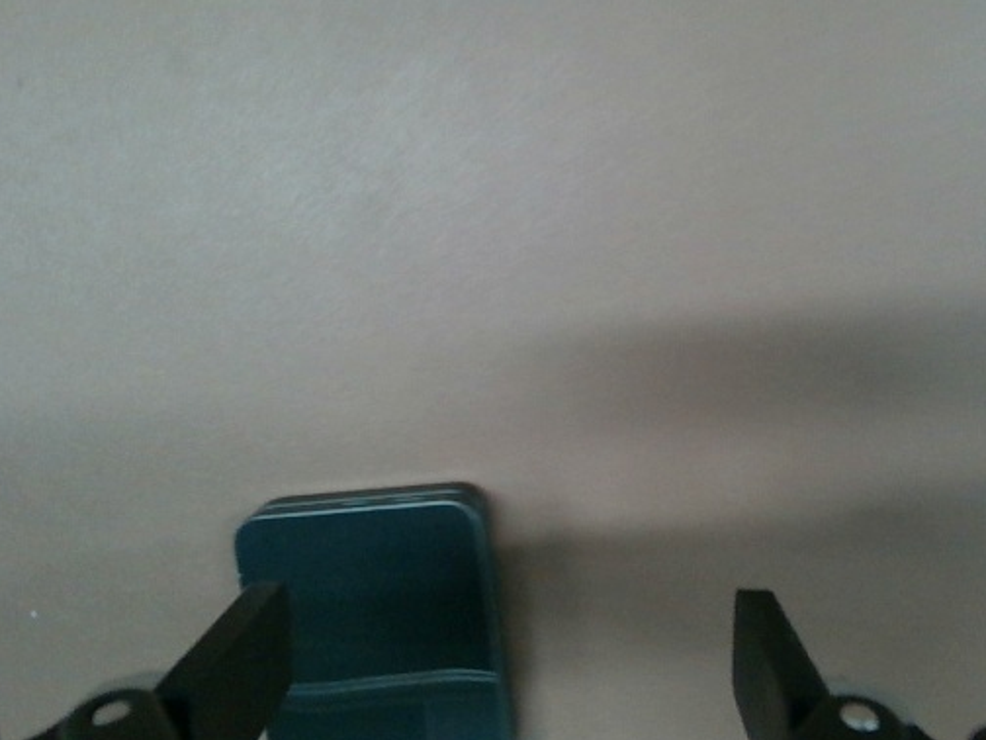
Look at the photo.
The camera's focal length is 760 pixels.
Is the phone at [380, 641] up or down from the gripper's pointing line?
down
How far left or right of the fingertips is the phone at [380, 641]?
left 1.7 in
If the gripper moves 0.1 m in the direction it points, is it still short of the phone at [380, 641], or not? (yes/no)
no
